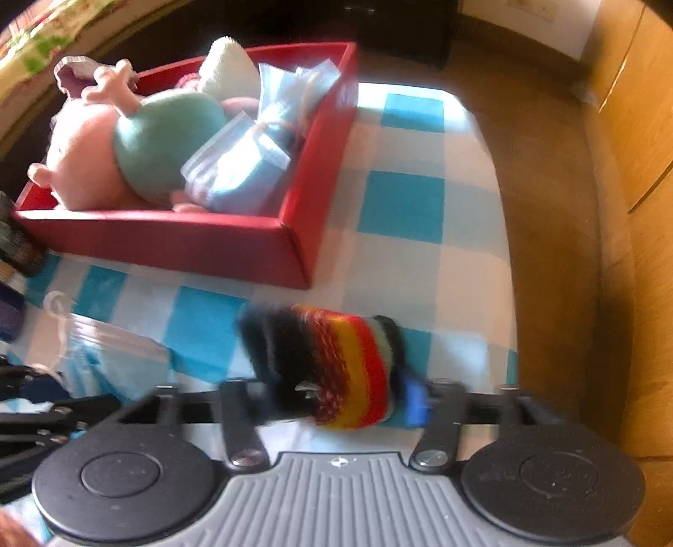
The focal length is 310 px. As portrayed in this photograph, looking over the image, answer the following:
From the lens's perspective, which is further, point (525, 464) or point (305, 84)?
point (305, 84)

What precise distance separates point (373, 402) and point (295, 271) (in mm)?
77

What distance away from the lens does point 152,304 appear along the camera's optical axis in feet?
0.63

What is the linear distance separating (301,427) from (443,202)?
17.0 centimetres

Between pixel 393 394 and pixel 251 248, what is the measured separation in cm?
9.3

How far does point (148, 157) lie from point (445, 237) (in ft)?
0.61

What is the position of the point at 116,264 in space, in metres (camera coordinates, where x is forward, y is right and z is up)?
(0.208, -0.181, 0.022)

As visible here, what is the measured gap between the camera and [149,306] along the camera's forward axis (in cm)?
19.2

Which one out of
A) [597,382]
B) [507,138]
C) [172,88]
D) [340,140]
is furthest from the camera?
[507,138]

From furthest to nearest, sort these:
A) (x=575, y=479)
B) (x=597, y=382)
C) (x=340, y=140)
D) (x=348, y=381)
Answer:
(x=597, y=382)
(x=340, y=140)
(x=348, y=381)
(x=575, y=479)

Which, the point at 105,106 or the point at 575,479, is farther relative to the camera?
the point at 105,106

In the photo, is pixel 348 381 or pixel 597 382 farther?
pixel 597 382

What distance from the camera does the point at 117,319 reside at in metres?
0.19

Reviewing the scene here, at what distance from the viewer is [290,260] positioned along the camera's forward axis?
15.0 cm

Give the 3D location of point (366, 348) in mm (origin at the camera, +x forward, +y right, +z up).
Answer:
(125, 11, -23)

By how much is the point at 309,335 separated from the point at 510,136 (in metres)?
0.76

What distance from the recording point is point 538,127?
0.62 m

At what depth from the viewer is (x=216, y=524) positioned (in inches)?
1.47

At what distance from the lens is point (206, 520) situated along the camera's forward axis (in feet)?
0.12

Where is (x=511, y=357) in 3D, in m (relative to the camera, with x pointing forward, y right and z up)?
(0.172, 0.107, -0.041)

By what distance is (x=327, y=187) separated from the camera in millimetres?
188

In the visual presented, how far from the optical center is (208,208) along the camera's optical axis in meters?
0.14

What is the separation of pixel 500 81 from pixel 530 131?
253 mm
